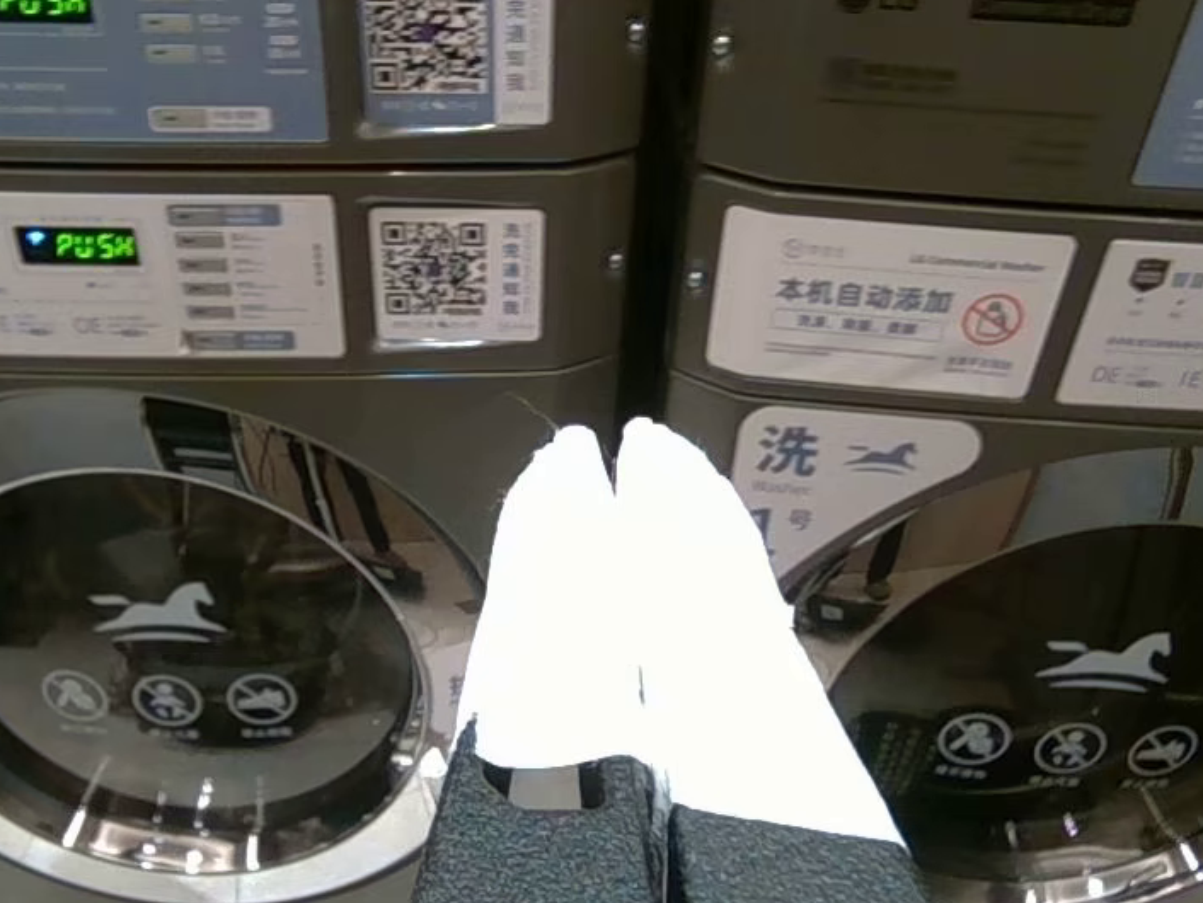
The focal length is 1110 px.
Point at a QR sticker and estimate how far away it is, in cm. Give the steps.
Pixel: (452, 254)
Endpoints: (375, 275), (537, 275)
Size in pixels = 537 − 375 = 162 px
True size ≈ 9.7 cm
Depth = focal length × true size / size in pixels = 1110 × 9.7 / 162 = 66.5 cm
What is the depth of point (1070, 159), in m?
0.583
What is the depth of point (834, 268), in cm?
63.7
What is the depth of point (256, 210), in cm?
63.2
